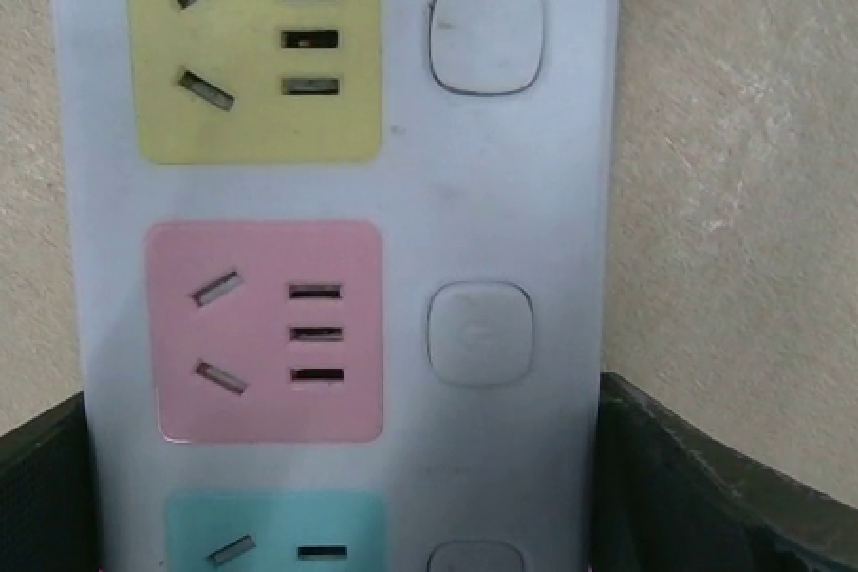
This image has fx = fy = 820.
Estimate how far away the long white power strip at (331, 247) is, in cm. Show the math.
True span ≈ 7.6 cm
Edges: (73, 247), (606, 247)
Span in pixels = 606 − 73 = 533 px
Depth = focal length × true span / span in pixels = 820 × 7.6 / 533 = 11.7 cm
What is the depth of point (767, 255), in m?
0.148
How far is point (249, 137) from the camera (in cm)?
11.3
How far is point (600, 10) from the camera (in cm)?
11.0
